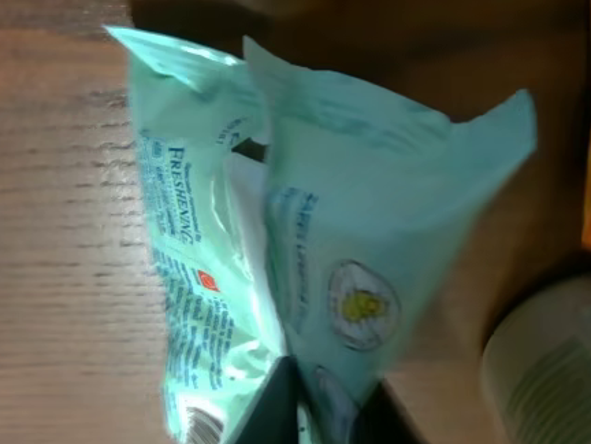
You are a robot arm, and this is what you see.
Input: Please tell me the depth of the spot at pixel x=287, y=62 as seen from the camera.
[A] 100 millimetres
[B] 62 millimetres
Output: A
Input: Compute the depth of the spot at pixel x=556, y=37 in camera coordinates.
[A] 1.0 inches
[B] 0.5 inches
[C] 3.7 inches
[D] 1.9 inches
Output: C
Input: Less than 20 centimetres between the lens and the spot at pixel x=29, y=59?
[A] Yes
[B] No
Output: A
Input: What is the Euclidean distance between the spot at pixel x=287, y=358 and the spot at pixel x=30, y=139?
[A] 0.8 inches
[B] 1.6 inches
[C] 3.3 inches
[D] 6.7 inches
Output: C
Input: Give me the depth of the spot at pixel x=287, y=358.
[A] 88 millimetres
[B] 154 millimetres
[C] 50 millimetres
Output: A
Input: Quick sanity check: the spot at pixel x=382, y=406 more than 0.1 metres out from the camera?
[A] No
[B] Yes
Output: A
